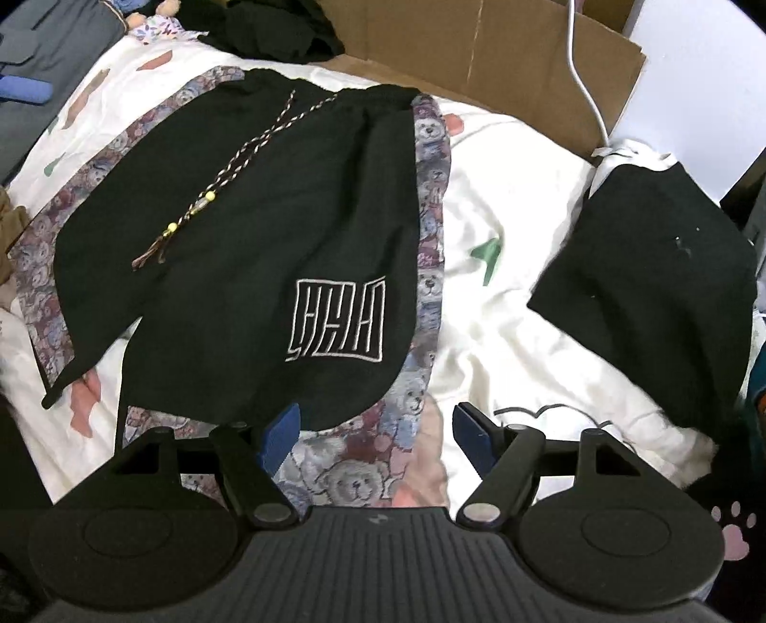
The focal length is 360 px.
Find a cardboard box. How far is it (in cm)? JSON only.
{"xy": [503, 63], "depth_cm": 38.8}
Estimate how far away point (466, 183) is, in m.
0.366
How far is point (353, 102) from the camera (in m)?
0.399
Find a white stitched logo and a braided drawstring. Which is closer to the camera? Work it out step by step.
White stitched logo: at (340, 321), depth ≈ 28.2 cm
Braided drawstring: at (227, 172), depth ≈ 35.5 cm
Comparison: 28.2 < 35.5
Answer: white stitched logo
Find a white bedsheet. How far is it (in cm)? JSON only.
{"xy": [503, 312], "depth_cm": 30.6}
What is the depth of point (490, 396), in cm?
26.9
